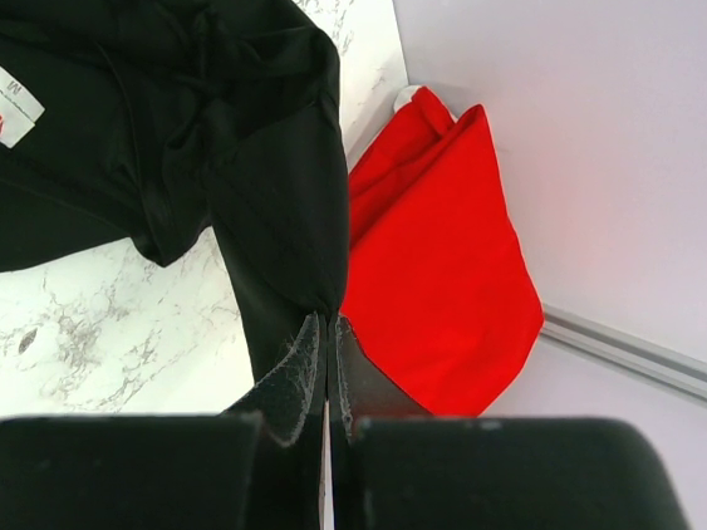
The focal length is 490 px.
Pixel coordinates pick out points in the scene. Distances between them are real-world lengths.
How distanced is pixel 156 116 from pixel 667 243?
15.18 inches

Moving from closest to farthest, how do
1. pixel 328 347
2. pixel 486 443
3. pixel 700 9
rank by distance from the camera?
pixel 486 443 < pixel 328 347 < pixel 700 9

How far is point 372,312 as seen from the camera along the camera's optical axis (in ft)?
1.175

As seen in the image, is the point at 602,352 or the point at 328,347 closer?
the point at 328,347

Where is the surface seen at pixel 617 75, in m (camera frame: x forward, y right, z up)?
(0.324, 0.173, 0.124)

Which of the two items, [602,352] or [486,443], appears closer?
[486,443]

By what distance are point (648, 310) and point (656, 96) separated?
224mm

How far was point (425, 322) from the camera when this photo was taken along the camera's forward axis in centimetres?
40.1

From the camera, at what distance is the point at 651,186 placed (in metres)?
0.368

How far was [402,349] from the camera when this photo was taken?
0.393 meters

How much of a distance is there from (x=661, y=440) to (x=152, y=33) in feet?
1.713

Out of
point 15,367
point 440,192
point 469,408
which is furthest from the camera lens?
point 469,408

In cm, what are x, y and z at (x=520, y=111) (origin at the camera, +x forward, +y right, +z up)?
(38.6, 13.1, 12.1)

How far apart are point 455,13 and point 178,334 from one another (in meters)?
0.301

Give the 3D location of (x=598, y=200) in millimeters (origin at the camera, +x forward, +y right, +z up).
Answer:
(405, 199, 53)

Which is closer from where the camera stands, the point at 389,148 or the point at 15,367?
the point at 15,367

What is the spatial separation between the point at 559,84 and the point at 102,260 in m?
0.323

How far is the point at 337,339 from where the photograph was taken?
4.69 inches

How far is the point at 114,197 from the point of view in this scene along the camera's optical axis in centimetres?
23.2

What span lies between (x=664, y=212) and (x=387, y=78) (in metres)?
0.240

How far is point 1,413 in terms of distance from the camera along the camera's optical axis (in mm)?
243

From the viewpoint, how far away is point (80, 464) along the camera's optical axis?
0.032 meters

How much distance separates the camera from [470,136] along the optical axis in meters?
0.375
